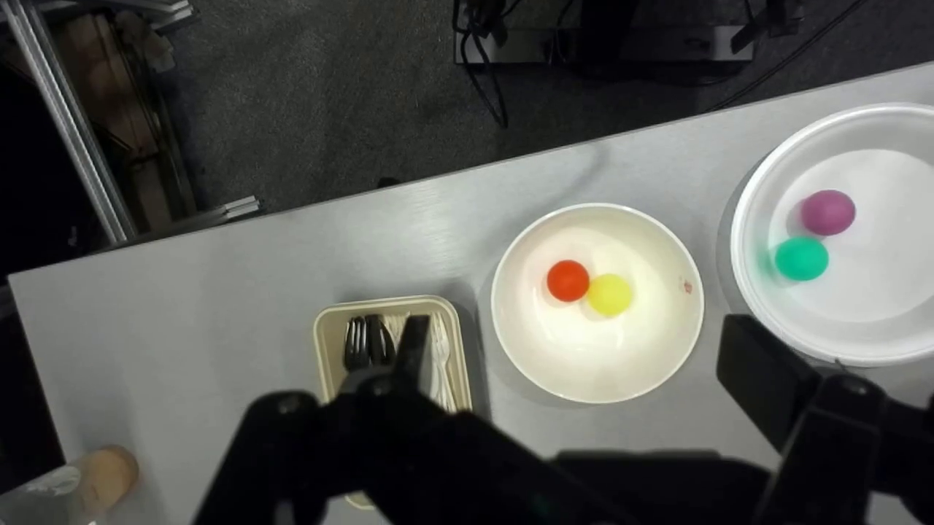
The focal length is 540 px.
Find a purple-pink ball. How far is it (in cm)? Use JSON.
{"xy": [828, 212], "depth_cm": 45.3}
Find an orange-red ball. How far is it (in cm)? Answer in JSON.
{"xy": [568, 280], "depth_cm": 49.4}
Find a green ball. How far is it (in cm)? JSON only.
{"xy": [802, 258], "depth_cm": 46.4}
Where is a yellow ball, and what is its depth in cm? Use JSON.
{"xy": [612, 295], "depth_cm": 48.9}
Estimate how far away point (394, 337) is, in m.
0.571
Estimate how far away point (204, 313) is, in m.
0.625
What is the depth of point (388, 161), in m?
1.378
